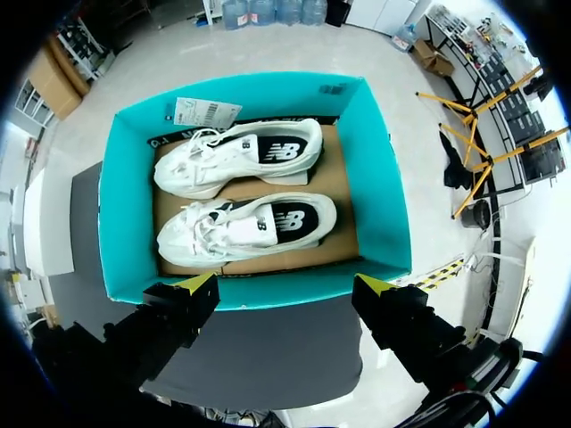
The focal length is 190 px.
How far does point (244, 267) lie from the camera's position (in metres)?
0.315

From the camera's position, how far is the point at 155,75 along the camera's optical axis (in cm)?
97.7

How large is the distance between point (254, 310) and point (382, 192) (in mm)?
296

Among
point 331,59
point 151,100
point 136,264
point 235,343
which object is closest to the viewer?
point 151,100

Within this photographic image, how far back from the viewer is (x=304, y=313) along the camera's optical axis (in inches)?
12.55

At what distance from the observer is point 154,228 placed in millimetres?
306

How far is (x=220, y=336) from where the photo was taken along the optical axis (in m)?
0.299

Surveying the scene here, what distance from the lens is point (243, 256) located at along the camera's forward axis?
234 mm

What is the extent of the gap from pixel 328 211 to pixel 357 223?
0.121m

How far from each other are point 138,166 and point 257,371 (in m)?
0.480

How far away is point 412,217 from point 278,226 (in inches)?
51.75

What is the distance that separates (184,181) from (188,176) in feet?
0.051

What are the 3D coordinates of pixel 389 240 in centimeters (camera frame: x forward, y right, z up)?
(23.1, 14.1, -4.1)

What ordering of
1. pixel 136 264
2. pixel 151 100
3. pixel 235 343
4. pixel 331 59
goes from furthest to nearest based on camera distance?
pixel 331 59 → pixel 235 343 → pixel 136 264 → pixel 151 100

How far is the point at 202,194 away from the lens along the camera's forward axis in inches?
11.97

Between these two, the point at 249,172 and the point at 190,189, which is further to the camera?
the point at 190,189

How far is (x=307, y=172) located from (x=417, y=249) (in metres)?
1.315

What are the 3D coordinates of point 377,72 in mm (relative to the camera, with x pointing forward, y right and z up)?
(1341, 903, 1370)

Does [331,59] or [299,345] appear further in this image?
[331,59]

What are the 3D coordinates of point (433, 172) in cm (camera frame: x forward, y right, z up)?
(125.9, 127.3, 33.0)

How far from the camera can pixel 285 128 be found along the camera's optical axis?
0.275 m

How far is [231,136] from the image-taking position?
25.4 cm

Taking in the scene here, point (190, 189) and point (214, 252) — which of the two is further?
point (190, 189)
